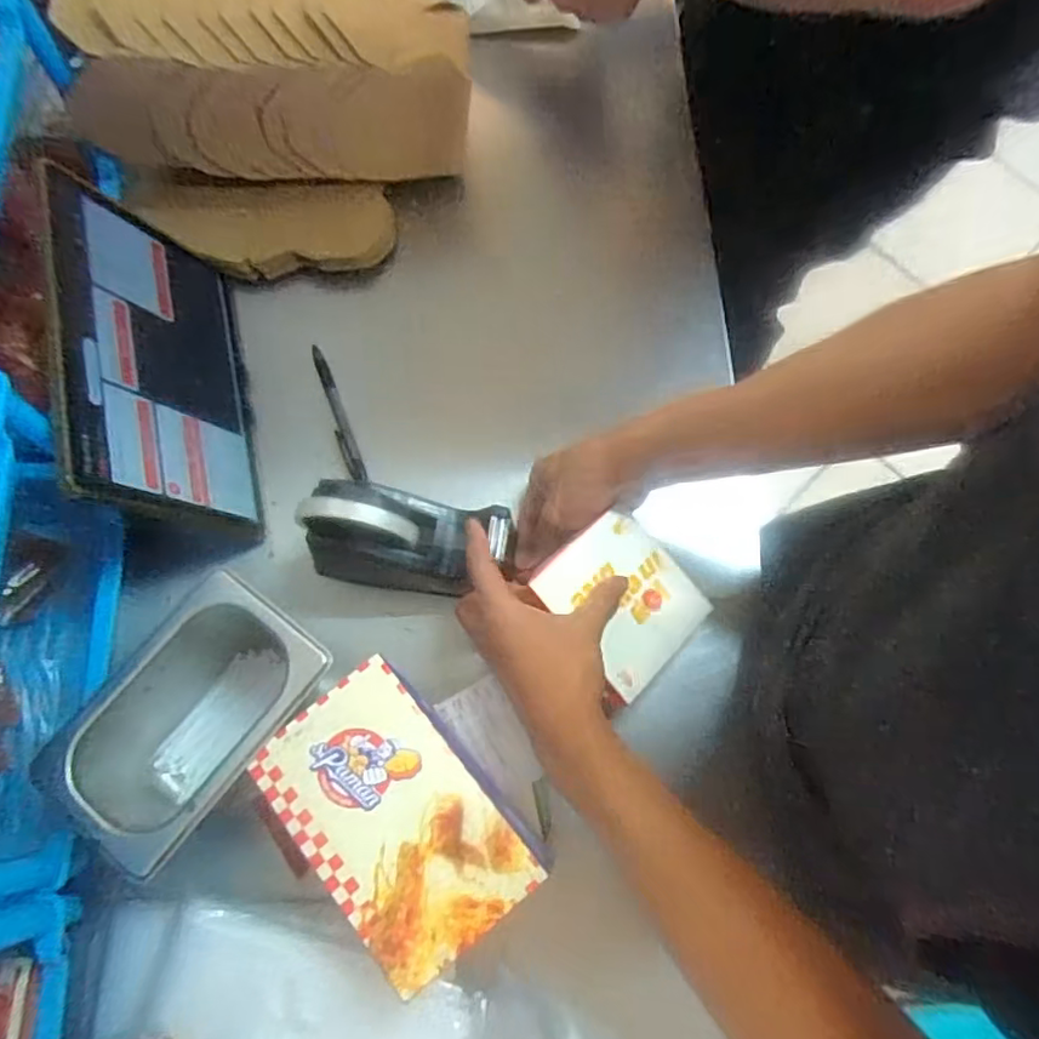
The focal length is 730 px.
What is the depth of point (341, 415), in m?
0.623
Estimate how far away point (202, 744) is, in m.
0.462
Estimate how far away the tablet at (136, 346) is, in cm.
54.6
